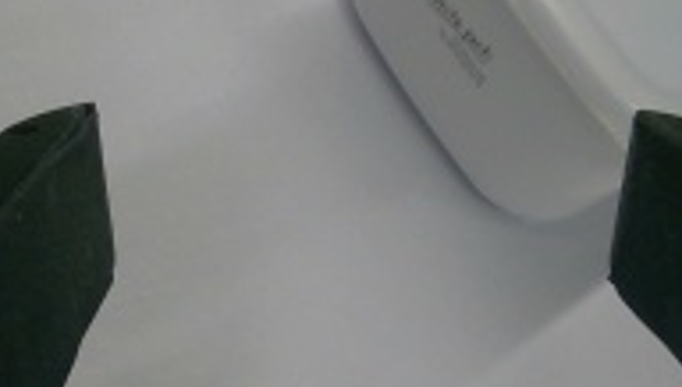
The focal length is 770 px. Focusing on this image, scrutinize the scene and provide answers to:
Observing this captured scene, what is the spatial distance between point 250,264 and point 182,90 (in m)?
0.051

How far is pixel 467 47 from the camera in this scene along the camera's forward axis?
207mm

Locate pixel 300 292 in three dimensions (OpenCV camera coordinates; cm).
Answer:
(-1.1, 2.5, 19.4)

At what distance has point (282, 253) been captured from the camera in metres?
0.197

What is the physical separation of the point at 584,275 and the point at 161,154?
133mm

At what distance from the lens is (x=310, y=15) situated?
23.7cm

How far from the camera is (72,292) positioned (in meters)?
0.094

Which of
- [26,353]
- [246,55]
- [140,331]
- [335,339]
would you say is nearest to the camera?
[26,353]

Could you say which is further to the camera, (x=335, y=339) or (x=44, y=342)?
(x=335, y=339)

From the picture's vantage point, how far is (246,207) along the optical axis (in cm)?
19.8

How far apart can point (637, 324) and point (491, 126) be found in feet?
0.269

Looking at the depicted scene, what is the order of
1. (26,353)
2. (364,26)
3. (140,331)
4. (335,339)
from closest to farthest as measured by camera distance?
1. (26,353)
2. (140,331)
3. (335,339)
4. (364,26)

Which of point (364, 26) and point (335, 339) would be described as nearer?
point (335, 339)

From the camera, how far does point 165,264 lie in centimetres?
18.2

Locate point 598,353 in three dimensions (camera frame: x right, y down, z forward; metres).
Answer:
(0.075, 0.047, 0.229)

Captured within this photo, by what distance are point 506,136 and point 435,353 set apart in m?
0.061

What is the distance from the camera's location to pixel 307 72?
22.6cm

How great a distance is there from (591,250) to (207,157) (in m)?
0.126

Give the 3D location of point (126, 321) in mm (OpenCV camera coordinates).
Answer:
(-48, 29, 172)

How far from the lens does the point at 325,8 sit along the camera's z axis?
241mm

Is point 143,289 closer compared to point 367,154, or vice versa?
point 143,289

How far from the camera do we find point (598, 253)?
0.246 metres

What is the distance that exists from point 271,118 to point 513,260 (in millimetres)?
82
